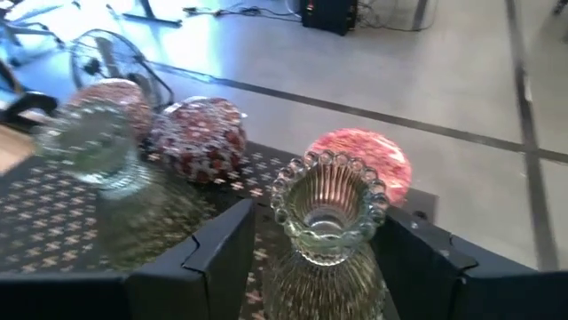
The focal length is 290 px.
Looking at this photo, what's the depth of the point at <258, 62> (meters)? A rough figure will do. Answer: Estimated at 2.3 meters.
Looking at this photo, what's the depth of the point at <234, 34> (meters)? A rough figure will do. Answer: Estimated at 2.7 meters.
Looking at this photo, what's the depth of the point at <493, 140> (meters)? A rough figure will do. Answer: Estimated at 1.6 meters.
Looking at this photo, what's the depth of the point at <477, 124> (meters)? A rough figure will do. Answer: Estimated at 1.7 meters.
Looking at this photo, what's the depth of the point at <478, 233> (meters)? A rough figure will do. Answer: Estimated at 1.2 meters.
